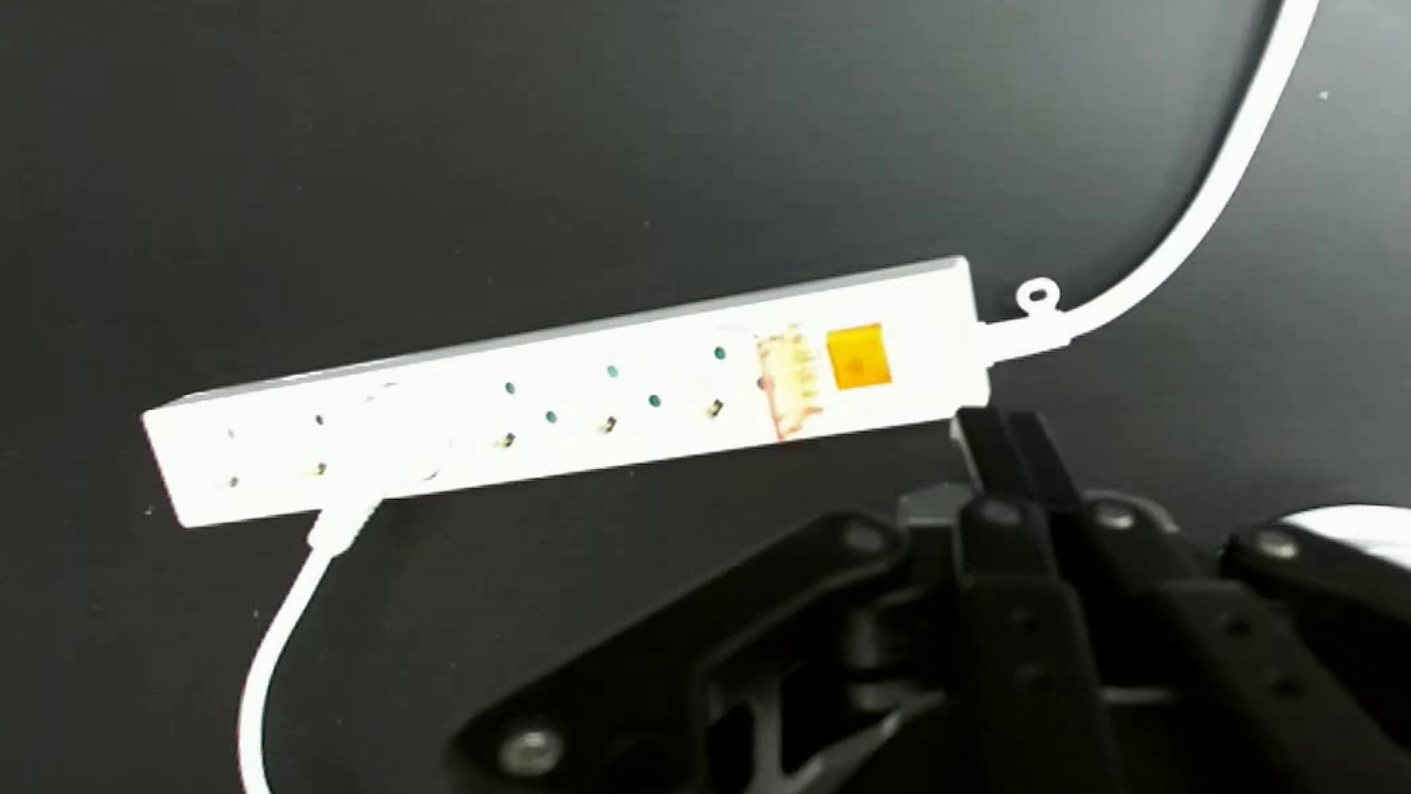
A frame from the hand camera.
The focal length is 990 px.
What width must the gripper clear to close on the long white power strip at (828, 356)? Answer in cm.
5.4 centimetres.
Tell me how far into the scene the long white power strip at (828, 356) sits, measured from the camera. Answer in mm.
340 millimetres.
